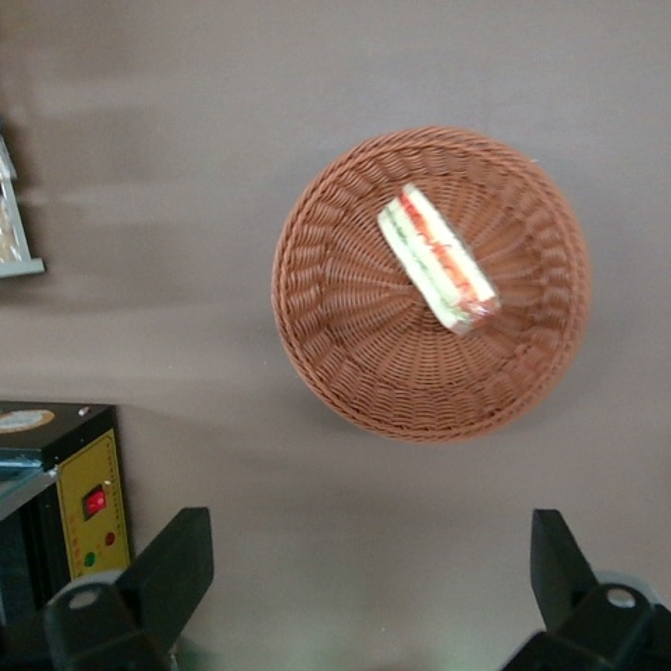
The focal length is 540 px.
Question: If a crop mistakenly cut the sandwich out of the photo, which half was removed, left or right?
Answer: Right.

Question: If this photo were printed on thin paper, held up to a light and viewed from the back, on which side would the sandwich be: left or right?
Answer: Left.

